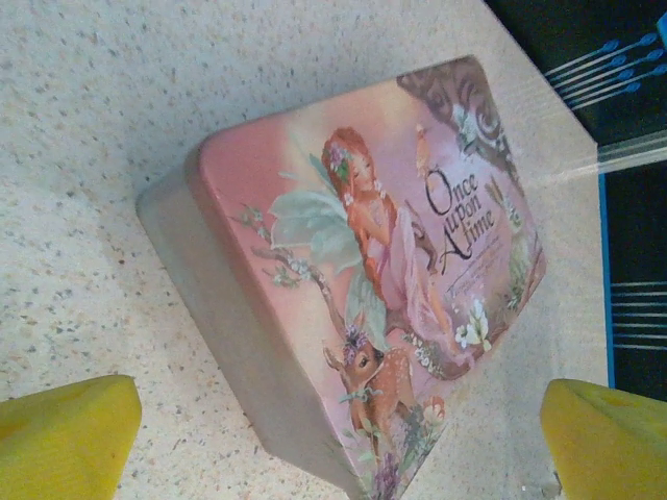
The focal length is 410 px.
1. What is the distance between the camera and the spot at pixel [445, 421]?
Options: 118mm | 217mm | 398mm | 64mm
217mm
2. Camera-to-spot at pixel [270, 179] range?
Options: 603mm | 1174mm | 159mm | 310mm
159mm
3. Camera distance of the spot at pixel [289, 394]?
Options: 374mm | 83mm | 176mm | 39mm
176mm
